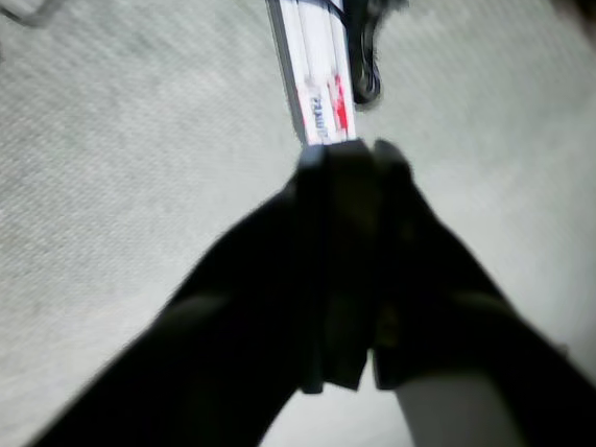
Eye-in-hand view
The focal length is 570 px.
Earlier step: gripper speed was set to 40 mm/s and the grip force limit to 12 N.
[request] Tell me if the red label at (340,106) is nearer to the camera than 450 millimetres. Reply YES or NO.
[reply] NO
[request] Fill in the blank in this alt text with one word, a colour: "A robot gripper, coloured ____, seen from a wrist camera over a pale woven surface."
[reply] Black
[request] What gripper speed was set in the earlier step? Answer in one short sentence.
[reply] The gripper speed was set to 40 mm/s.
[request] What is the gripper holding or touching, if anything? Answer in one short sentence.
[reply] Its tips are at the end of a long white object with red markings, but it isn't clear whether they are touching it.
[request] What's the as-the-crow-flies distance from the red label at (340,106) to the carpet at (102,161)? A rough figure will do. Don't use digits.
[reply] Two hundred seventy-one millimetres
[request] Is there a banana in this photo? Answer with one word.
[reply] No
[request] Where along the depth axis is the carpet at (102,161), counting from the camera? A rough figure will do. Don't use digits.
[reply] Six hundred thirty-eight millimetres
